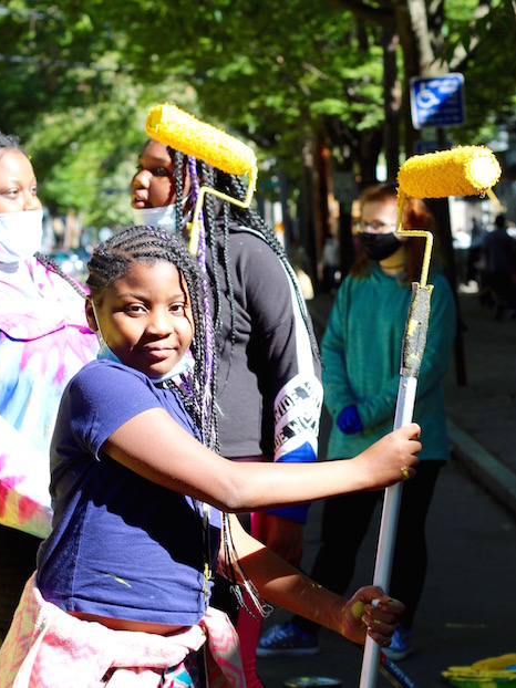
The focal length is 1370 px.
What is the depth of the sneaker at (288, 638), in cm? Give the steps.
Edges: (258, 641), (318, 640)
Real size parallel to the image plane ≈ 26.8 cm
Size in the image = √((318 - 258)² + (641 - 640)²) = 60 px
Depth = focal length × real size / size in the image = 1370 × 26.8 / 60 = 611.9 cm
